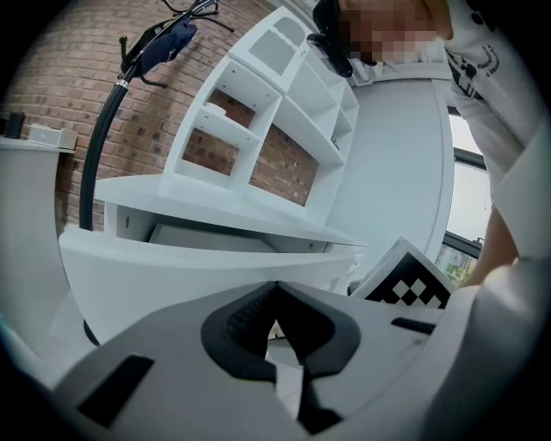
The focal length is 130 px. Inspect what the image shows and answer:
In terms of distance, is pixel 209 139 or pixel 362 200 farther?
pixel 362 200

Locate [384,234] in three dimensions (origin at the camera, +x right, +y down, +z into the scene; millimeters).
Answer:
(929, 139, 918)

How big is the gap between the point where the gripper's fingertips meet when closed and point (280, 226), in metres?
0.087

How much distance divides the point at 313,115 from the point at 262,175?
637mm

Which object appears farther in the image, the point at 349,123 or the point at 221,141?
the point at 349,123

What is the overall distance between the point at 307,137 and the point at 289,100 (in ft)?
1.061

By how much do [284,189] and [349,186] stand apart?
70.0 centimetres

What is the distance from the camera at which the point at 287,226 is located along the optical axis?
199mm

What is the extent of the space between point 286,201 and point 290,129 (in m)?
0.520

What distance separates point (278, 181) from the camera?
1006mm

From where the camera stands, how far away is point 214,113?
359mm

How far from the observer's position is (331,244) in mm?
329

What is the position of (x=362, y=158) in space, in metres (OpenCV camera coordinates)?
(0.901, -0.617, 1.141)

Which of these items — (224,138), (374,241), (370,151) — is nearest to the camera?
(224,138)

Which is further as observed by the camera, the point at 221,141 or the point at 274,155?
the point at 274,155

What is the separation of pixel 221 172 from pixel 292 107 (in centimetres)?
53.3

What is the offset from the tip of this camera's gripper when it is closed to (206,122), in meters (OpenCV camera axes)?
(-0.289, -0.446, 0.319)

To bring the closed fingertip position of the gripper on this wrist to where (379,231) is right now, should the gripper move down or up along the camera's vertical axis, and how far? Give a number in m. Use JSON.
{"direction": "down", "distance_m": 0.058}

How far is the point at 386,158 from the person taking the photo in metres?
0.963

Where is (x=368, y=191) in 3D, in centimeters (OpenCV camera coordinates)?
(88.4, -25.2, 106.6)

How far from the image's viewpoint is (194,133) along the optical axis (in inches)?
22.36

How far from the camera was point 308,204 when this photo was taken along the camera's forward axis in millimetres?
1153

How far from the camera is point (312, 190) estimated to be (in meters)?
1.150

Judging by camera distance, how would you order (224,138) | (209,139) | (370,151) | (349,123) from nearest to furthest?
(224,138), (209,139), (349,123), (370,151)

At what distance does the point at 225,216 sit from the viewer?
0.132 metres

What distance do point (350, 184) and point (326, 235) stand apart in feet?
3.889

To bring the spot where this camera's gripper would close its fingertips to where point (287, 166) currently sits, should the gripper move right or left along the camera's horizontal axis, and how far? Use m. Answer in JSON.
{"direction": "right", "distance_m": 0.098}
